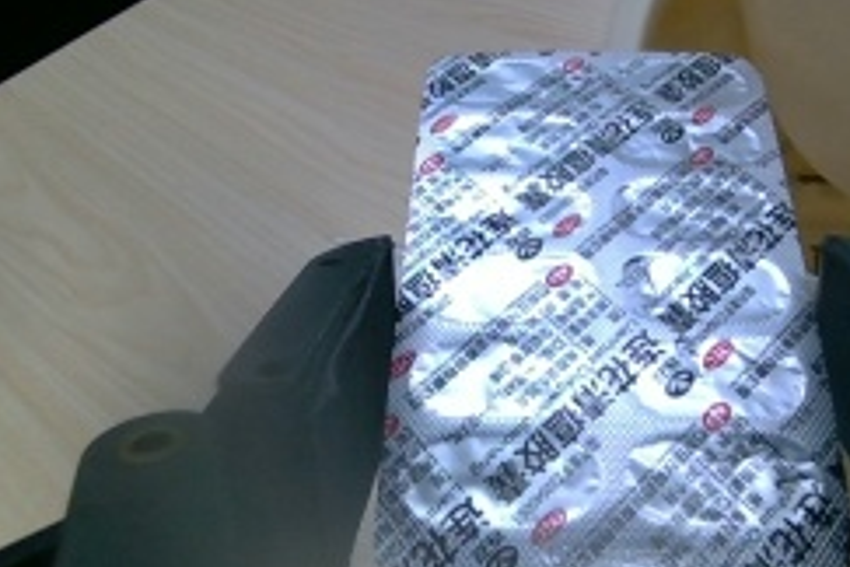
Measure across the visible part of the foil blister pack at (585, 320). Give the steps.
Real size ≈ 5.1 cm
Edges: (400, 320), (813, 320)
Size in the image = 813 - 400 = 413 px
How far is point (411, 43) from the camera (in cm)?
43.9
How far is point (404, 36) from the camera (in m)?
0.444
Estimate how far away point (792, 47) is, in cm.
16.4
